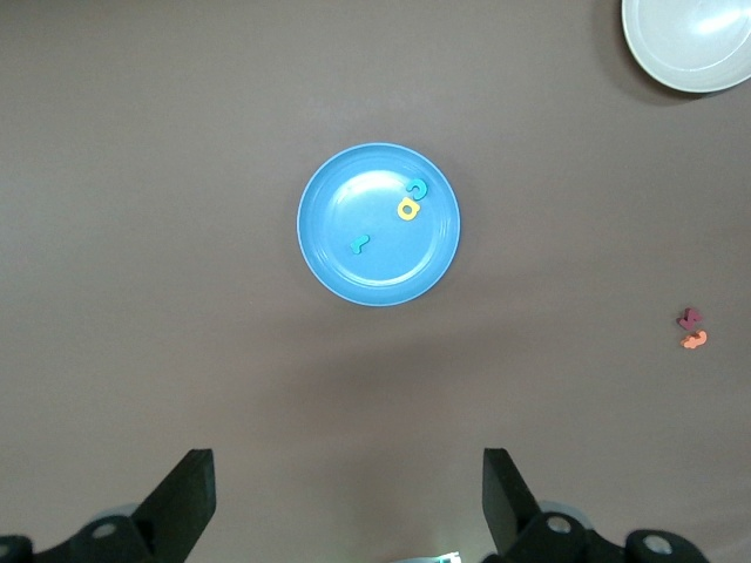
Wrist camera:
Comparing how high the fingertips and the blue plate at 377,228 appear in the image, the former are lower.
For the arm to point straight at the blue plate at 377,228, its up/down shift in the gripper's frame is 9.9 cm up.
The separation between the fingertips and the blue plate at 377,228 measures 42.5 cm.
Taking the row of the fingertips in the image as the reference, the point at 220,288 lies above it.
